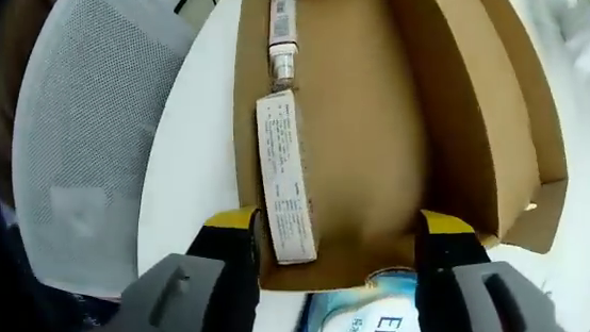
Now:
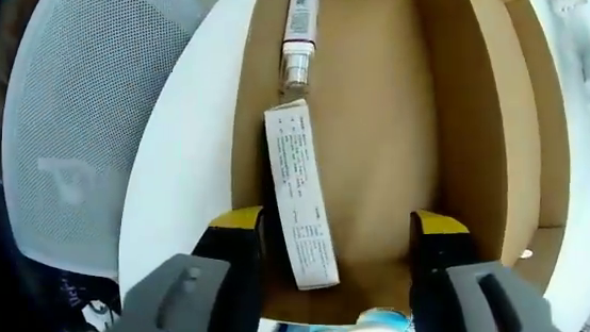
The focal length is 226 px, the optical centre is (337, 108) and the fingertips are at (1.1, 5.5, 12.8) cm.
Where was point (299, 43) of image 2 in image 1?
[283, 45]
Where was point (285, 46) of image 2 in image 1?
[271, 49]
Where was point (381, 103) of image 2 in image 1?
[364, 90]
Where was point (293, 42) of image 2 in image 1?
[278, 44]
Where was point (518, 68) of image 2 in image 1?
[487, 38]
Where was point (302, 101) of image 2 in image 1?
[289, 92]
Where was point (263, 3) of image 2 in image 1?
[247, 16]
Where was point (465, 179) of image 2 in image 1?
[451, 148]
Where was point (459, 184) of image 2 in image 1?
[450, 155]
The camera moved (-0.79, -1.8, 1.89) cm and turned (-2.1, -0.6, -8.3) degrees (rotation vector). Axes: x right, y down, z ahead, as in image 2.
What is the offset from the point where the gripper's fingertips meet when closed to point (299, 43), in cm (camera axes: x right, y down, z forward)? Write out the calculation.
Same point in image 1: (283, 45)
Lens distortion: too large to triangulate
Depth by eye ≈ 18.4 cm
Right of the camera ≈ -3.2 cm
Down from the camera ≈ -5.5 cm
From the fingertips = (right, down, depth) - fingertips = (-3.2, -5.5, 18.4) - (1.1, 5.5, 12.8) = (-4.3, -11.0, 5.6) cm
Between the fingers? no
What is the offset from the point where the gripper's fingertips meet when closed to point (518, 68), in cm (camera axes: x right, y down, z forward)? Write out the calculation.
Same point in image 1: (487, 38)
Lens distortion: too large to triangulate
Depth by eye ≈ 17.0 cm
Right of the camera ≈ 18.1 cm
Down from the camera ≈ -4.0 cm
From the fingertips = (right, down, depth) - fingertips = (18.1, -4.0, 17.0) - (1.1, 5.5, 12.8) = (17.0, -9.5, 4.2) cm
Between the fingers? no
